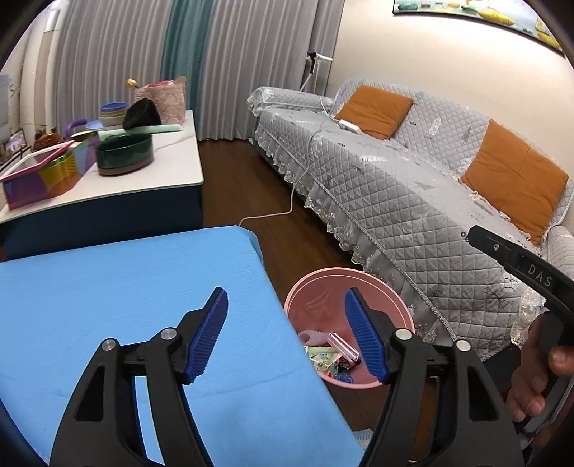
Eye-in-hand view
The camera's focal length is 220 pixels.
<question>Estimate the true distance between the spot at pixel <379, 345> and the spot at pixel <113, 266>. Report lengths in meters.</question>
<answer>Straight line: 0.397 meters.</answer>
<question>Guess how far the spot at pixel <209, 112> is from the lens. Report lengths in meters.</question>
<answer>It's about 1.784 meters away.</answer>
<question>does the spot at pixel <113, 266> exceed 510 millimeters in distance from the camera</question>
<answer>no</answer>
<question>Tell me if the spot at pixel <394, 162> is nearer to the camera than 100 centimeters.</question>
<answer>yes</answer>
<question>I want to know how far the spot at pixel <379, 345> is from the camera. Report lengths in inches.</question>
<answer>Looks like 2.7 inches.</answer>
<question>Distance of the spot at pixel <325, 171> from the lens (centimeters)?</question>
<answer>About 88.2 centimeters from the camera.</answer>
